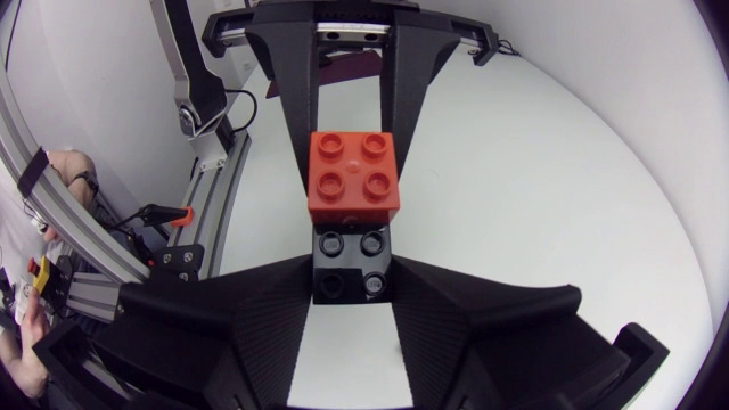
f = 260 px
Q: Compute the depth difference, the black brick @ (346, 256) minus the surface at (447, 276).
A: about 3.5 cm
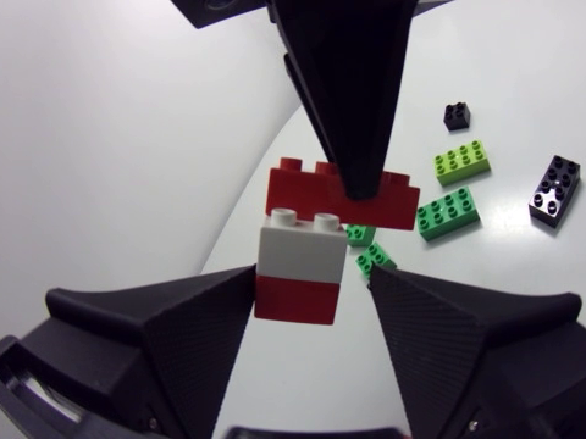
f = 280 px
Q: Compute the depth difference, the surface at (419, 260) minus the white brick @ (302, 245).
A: about 16.4 cm
